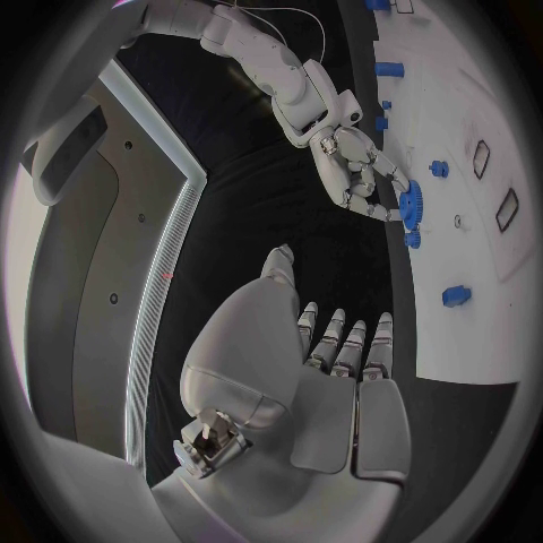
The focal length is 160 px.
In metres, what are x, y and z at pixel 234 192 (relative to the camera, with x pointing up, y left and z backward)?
(0.446, 0.268, -1.005)

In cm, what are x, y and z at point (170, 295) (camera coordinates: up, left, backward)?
(-14.1, 79.9, -104.5)

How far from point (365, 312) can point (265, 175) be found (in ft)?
2.682

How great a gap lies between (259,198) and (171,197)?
905 mm

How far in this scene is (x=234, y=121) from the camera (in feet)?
3.132

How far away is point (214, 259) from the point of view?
873 millimetres

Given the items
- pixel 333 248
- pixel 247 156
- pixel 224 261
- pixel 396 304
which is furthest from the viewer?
pixel 247 156

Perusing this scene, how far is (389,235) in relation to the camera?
0.279 meters

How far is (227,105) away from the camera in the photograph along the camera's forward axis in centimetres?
84.9

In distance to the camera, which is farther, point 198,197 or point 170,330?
point 198,197

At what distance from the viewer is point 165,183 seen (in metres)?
1.081

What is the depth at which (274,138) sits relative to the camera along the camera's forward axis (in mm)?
1016

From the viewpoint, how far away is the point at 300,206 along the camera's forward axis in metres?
0.667

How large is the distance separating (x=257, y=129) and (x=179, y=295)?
1135 mm

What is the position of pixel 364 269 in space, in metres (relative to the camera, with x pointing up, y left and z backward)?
(0.009, -0.316, -0.481)

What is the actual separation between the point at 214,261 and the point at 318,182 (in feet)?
2.151

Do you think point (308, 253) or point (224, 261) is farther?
point (224, 261)

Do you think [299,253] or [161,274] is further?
[161,274]

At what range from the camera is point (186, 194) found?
1.240 meters

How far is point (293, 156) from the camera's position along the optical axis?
82.1 centimetres

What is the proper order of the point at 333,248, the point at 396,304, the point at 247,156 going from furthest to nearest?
the point at 247,156 → the point at 333,248 → the point at 396,304

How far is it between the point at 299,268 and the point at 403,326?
0.400 metres

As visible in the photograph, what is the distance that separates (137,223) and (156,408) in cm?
113.5
